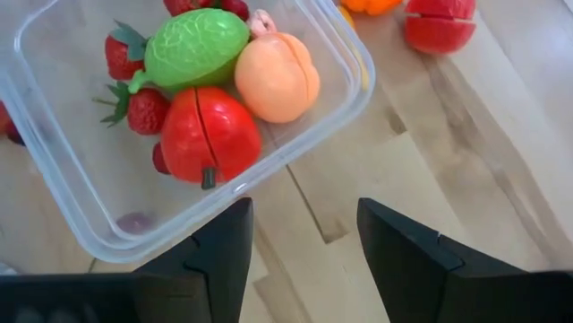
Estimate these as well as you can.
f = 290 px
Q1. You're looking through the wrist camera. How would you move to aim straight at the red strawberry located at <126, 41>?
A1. The move is 4.5 in left and 2.4 in up.

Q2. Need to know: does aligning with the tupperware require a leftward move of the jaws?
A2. Yes.

